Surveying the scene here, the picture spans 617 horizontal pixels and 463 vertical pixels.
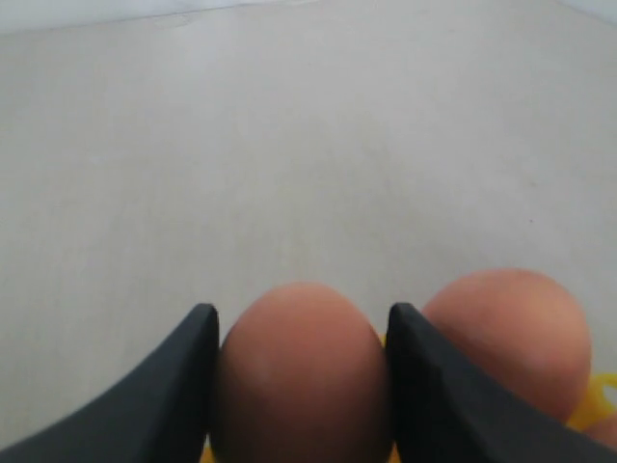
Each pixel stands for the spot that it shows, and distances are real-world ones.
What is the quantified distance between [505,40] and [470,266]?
1.056 feet

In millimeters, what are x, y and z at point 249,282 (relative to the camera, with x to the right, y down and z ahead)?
(-27, 33, 221)

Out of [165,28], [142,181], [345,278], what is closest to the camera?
[345,278]

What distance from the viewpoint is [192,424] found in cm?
9.6

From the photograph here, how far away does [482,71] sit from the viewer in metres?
0.399

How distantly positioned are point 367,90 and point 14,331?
290mm

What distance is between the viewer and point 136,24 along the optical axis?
0.564m

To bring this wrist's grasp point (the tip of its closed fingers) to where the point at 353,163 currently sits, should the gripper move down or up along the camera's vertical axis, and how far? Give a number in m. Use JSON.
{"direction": "up", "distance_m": 0.062}

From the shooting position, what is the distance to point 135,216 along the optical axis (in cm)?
26.6

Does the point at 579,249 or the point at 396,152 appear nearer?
the point at 579,249

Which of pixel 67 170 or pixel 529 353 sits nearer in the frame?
pixel 529 353

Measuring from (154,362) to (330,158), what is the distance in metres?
0.227

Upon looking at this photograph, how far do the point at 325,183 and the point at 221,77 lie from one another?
0.192 metres

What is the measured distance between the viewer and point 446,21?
20.11 inches

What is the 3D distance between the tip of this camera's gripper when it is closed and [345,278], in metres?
0.100

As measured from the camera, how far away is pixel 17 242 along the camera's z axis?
0.253 metres

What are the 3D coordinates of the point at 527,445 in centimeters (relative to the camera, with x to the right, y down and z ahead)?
(3.0, 3.1, 6.4)

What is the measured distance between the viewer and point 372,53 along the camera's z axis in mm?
447

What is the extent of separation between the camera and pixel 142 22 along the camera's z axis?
570 mm

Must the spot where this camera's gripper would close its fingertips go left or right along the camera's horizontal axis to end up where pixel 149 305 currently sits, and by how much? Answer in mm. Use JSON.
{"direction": "left", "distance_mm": 69}

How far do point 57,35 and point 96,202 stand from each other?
36.7 centimetres

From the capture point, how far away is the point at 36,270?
23.5cm

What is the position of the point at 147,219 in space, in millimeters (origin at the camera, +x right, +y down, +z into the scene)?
(-88, 4, 263)

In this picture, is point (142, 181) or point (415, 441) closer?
point (415, 441)

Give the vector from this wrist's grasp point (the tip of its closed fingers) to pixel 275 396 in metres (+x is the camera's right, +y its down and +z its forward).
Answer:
(-0.005, 0.003, -0.029)

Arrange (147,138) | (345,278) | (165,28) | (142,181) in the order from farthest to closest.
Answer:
(165,28) > (147,138) > (142,181) > (345,278)

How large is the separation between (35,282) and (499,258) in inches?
8.65
